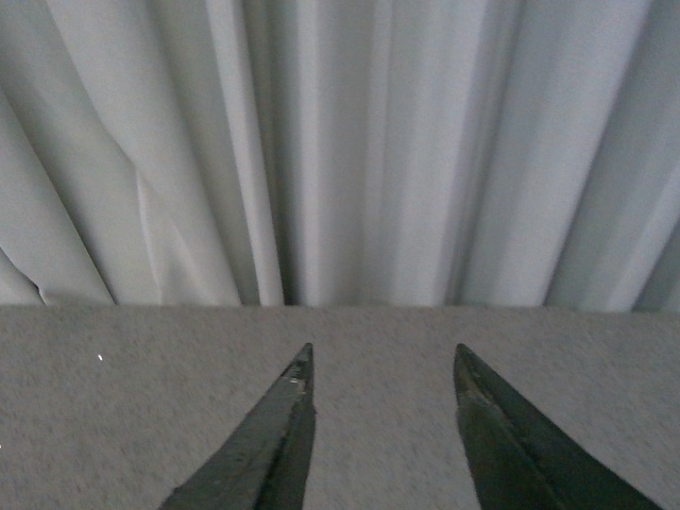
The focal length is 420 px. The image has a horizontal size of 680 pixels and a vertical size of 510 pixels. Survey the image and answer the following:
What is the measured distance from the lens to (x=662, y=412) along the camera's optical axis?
0.399 m

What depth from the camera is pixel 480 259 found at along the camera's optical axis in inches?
21.67

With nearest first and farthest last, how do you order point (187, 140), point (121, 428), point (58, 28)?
point (58, 28) → point (121, 428) → point (187, 140)

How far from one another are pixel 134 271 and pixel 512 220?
45.9 cm

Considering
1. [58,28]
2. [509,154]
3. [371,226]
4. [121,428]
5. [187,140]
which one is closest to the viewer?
[58,28]

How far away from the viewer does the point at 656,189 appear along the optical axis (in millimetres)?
448

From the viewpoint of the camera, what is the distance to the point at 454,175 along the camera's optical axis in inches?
16.84

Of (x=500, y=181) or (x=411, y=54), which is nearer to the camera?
(x=411, y=54)

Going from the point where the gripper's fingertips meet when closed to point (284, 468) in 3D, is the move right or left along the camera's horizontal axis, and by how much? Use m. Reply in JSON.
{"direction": "left", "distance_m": 0.017}

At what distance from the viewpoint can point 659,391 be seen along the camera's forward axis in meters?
0.420

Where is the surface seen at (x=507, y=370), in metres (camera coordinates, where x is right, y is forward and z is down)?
(0.175, 0.441, 0.115)

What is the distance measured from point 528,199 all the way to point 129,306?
1.603 ft

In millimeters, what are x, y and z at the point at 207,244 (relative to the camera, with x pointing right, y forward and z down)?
(-149, 474, -17)

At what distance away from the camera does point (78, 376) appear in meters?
0.426

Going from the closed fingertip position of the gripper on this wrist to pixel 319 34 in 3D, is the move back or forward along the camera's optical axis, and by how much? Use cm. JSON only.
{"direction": "forward", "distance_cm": 26.1}

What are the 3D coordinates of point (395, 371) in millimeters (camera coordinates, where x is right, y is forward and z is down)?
(57, 439, 115)

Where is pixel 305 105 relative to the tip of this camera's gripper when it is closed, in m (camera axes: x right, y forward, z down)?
(-0.041, 0.298, -0.168)

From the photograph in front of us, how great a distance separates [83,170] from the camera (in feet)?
1.492

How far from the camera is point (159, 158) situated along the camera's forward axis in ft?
1.303

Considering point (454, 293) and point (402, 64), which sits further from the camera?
point (454, 293)

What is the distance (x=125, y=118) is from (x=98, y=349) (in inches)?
9.83

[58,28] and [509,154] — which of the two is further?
[509,154]

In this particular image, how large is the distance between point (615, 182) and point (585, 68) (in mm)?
164

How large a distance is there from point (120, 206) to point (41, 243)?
87mm

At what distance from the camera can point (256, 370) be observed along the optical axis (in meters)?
0.437

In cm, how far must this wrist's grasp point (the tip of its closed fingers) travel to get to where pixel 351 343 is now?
37.7

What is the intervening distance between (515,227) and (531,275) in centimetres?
6.5
